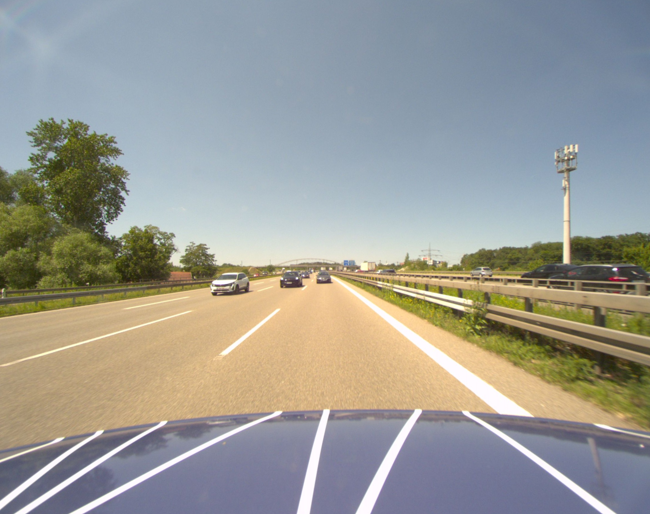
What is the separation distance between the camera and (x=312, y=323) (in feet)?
28.5

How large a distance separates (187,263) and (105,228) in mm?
25088

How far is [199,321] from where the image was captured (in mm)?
9534

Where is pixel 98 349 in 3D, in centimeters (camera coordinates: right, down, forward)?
(-533, 218, 629)

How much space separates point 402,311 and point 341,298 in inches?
224

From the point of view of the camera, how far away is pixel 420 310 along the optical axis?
9.51m

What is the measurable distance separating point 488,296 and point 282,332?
16.9 ft

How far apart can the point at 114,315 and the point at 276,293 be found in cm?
1020

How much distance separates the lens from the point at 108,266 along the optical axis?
39044mm

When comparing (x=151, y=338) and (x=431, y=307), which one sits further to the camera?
(x=431, y=307)

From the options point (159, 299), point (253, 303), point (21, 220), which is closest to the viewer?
point (253, 303)

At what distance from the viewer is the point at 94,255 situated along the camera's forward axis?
39903mm

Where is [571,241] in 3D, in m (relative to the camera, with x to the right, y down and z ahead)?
(66.07, -3.98, 72.79)

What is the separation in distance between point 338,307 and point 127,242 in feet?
197

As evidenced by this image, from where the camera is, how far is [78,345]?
675 cm

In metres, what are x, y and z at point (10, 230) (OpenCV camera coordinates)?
(-39.63, -3.29, 34.72)

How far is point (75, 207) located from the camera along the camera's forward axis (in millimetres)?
45198

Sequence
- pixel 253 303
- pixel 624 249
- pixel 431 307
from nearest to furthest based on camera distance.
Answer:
pixel 431 307
pixel 253 303
pixel 624 249

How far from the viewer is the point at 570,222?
73134mm

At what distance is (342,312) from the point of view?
10.6 m

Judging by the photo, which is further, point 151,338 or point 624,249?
point 624,249

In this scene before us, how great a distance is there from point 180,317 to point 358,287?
15590mm

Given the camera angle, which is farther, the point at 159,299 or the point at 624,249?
the point at 624,249
